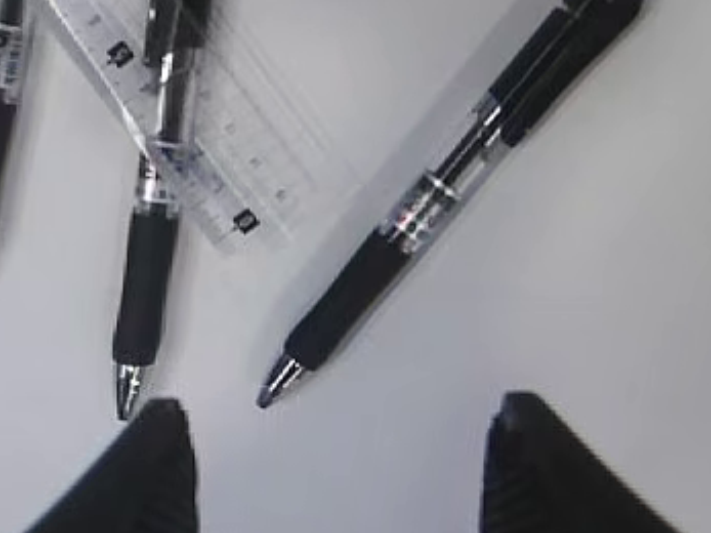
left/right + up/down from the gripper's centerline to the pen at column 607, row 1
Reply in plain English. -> The gripper is lined up with the pen at column 607, row 1 once it moves 6.5 centimeters to the right and 2.2 centimeters up.
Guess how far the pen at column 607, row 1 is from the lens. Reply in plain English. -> Measured from the camera, the pen at column 607, row 1 is 23.1 centimeters away.
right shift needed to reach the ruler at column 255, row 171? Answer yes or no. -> no
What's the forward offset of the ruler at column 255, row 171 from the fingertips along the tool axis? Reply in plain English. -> Moving straight along its axis, the tool tip reaches the level of the ruler at column 255, row 171 after 12.5 centimeters.
